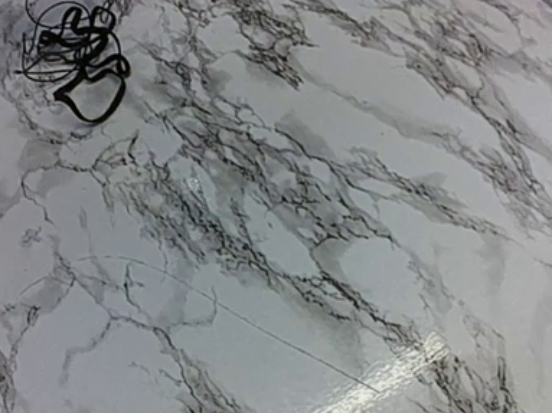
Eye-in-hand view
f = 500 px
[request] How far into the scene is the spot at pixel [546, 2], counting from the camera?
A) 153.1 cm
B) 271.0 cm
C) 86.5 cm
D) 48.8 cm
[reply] D
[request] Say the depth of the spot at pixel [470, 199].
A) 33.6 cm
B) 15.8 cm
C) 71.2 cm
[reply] A
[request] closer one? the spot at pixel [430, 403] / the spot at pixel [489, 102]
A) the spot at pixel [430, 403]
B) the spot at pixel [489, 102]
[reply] A
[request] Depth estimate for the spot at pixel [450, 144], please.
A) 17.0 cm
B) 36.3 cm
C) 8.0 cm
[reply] B
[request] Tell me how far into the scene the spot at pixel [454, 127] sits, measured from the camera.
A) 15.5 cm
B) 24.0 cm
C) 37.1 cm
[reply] C
